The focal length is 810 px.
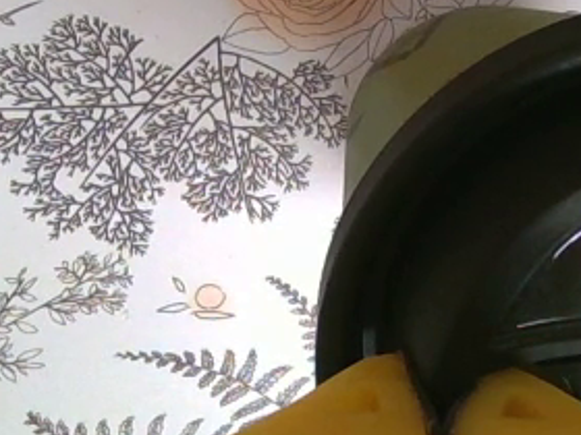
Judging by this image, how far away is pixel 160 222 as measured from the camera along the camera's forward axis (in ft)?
0.700

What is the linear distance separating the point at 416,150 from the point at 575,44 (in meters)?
0.021

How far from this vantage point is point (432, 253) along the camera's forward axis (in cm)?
8.9

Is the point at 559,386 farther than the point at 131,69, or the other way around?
the point at 131,69

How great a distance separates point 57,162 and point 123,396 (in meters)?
0.066

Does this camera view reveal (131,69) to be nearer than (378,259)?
No

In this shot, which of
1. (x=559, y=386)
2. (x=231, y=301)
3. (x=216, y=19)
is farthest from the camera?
(x=231, y=301)

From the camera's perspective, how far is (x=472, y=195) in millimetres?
87

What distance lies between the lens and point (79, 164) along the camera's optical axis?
20.8 cm

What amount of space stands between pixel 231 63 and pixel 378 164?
4.47 inches

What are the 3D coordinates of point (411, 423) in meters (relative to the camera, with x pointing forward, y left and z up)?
(0.078, -0.012, -0.019)

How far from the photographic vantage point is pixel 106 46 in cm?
19.7

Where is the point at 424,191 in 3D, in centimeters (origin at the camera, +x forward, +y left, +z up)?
(9.2, -1.5, 0.3)

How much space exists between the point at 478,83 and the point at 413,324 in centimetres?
2.7

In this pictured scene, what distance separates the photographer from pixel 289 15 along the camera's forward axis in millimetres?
195

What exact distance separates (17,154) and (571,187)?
15.9cm

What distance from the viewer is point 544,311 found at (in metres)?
0.086

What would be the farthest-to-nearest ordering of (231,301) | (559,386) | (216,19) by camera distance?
(231,301)
(216,19)
(559,386)

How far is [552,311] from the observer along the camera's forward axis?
0.284 feet

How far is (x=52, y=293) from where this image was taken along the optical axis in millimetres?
219

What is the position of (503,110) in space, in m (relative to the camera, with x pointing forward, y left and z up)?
(0.086, -0.023, 0.012)

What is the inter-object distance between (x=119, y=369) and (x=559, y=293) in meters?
0.163

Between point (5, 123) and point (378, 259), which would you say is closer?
point (378, 259)
